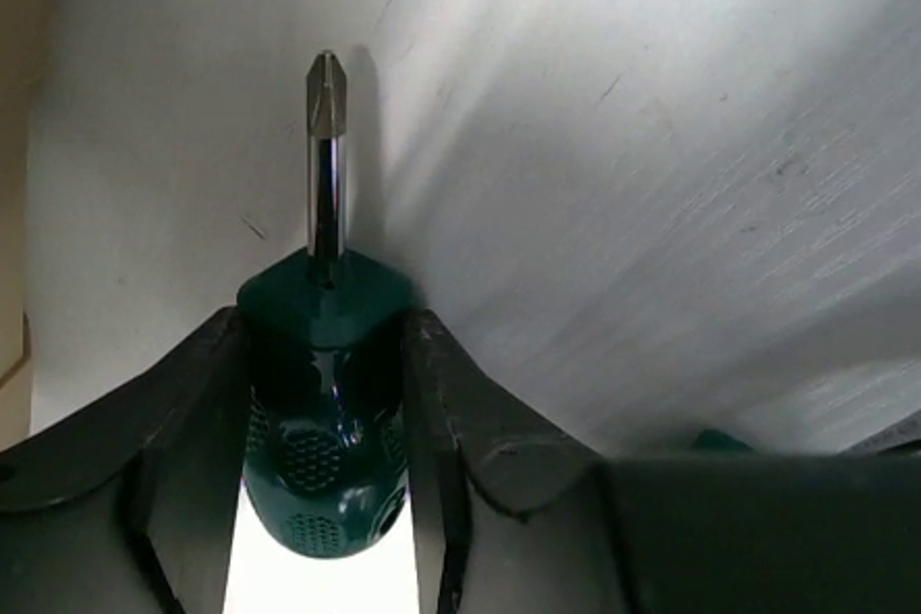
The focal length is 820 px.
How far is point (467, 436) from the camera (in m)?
0.09
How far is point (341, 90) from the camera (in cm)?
12.4
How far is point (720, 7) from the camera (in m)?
0.10
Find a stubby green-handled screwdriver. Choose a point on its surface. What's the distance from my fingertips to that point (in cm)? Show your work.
Where the fingertips would meet: at (326, 325), depth ≈ 14.9 cm
Stubby green-handled screwdriver: at (326, 469), depth ≈ 13.5 cm
Forward = object depth - fingertip depth = 13.5 - 14.9 = -1.4 cm
Right of the fingertips ≈ 0.1 cm
Down from the fingertips ≈ 2.2 cm
Distance = √(forward² + right² + down²) = √((-1.4)² + 0.1² + 2.2²) = 2.6 cm
